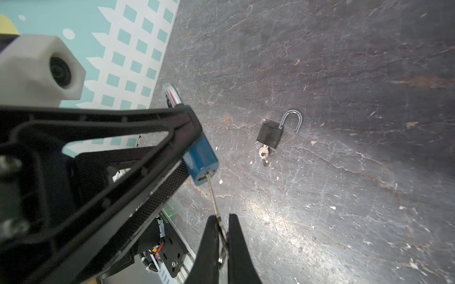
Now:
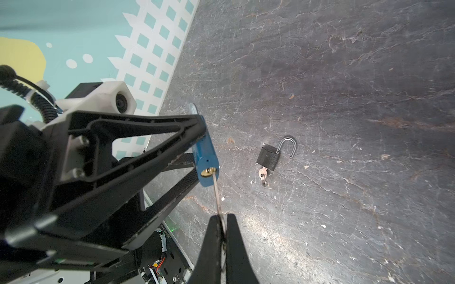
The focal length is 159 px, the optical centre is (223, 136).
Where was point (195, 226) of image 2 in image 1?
[193, 211]
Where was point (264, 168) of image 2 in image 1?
[265, 146]
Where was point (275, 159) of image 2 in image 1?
[278, 135]
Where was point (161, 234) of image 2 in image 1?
[158, 220]
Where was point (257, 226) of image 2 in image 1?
[257, 209]
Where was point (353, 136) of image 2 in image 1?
[371, 103]
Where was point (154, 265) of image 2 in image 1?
[153, 250]
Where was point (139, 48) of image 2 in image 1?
[126, 23]
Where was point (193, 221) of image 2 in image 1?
[190, 205]
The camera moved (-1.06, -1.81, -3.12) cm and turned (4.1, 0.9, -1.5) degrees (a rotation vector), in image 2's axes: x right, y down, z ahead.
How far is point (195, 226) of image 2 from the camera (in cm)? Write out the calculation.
Match in image 1: (193, 211)
Lens distortion: small, but non-square pixels can throw off triangulation
Estimated depth ≈ 35.2 cm
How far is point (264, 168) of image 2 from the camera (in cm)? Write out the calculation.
Match in image 1: (265, 146)
Lens distortion: small
With the camera's turn undone = (265, 146) rotated by (-4.1, -0.9, 1.5) degrees = (262, 159)
Shift in y = 159 - 168 = -9 px, too small to triangulate
Estimated depth ≈ 27.6 cm
